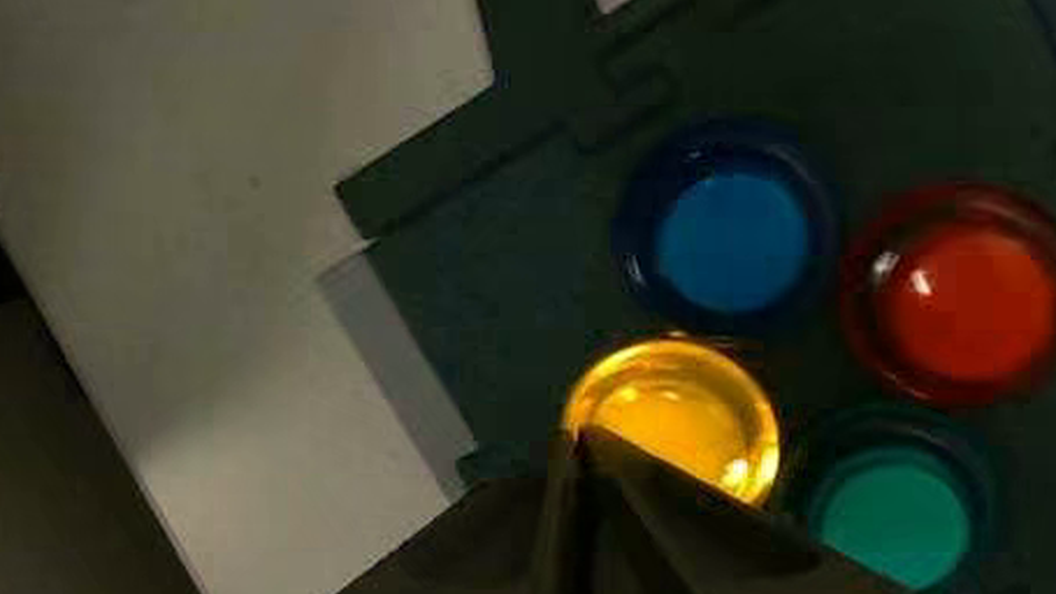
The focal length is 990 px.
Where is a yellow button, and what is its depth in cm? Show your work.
Location: (676, 418)
Endpoints: (582, 373), (781, 445)
Size in pixels = √((781 − 582)² + (445 − 373)²) = 212 px
Physical size ≈ 3.1 cm
Depth = focal length × physical size ÷ size in pixels = 990 × 3.1 ÷ 212 = 14.5 cm
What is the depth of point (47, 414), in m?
0.452
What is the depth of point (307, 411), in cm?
25.5
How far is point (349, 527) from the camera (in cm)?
25.9
